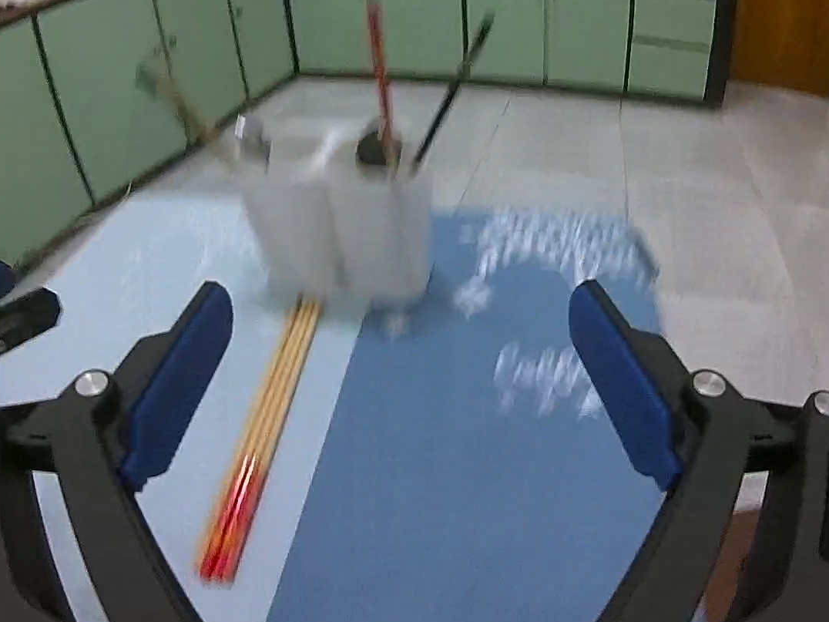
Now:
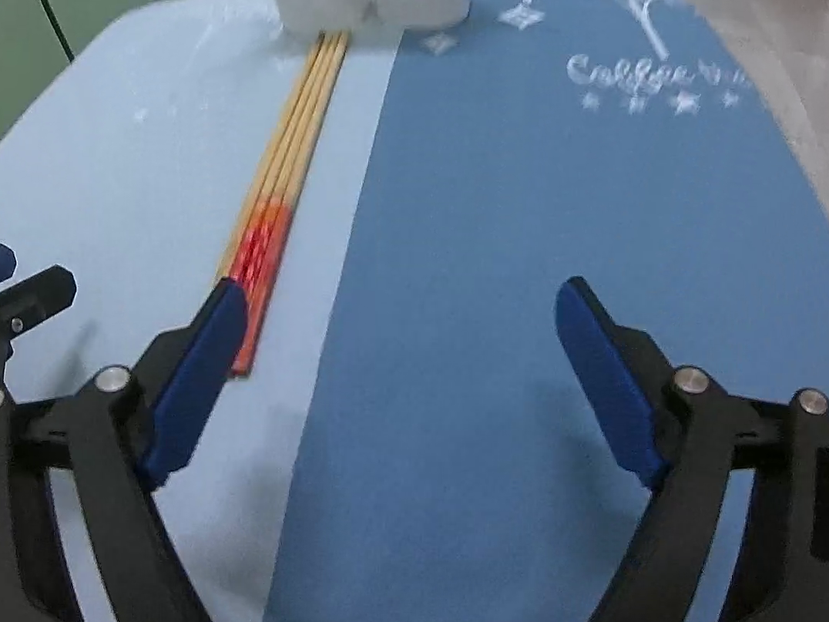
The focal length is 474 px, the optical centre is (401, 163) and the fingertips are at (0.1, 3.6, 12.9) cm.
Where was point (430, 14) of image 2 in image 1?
[393, 286]
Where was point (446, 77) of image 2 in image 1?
[398, 365]
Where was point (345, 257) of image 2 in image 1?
[299, 518]
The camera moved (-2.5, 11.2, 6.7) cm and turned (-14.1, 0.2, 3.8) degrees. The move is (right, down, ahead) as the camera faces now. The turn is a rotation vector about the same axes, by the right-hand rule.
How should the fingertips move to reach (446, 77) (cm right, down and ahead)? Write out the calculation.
Same point in image 1: (398, 365)
Lens distortion: too large to triangulate
Estimated depth ≈ 26.8 cm
Right of the camera = (x − centre x) × depth ÷ focal length = (446 − 401) × 26.8 ÷ 474 = 2.5 cm
Down from the camera = (y − centre y) × depth ÷ focal length = (77 − 163) × 26.8 ÷ 474 = -4.9 cm
Offset = (right, down, depth) − fingertips = (2.5, -4.9, 26.8) − (0.1, 3.6, 12.9) = (2.4, -8.5, 13.9) cm
Between the fingers? no
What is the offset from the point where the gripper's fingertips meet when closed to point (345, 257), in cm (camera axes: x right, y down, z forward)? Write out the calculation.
Same point in image 1: (299, 518)
Lens distortion: too large to triangulate
Estimated depth ≈ 18.6 cm
Right of the camera = (x − centre x) × depth ÷ focal length = (345 − 401) × 18.6 ÷ 474 = -2.2 cm
Down from the camera = (y − centre y) × depth ÷ focal length = (257 − 163) × 18.6 ÷ 474 = 3.7 cm
Offset = (right, down, depth) − fingertips = (-2.2, 3.7, 18.6) − (0.1, 3.6, 12.9) = (-2.3, 0.1, 5.7) cm
Between the fingers? no
